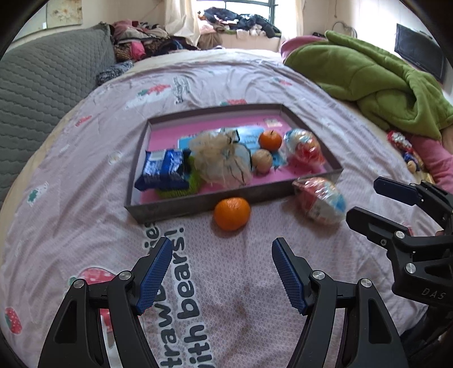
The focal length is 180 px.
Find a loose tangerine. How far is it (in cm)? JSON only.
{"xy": [232, 213], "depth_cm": 18.0}
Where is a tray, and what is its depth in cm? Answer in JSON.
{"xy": [175, 204], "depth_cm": 19.2}
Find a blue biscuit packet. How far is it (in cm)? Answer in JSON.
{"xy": [163, 170], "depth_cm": 19.8}
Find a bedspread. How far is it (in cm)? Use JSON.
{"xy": [85, 198], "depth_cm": 22.3}
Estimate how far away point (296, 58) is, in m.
0.570
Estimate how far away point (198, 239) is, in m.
0.190
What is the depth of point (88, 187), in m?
0.235
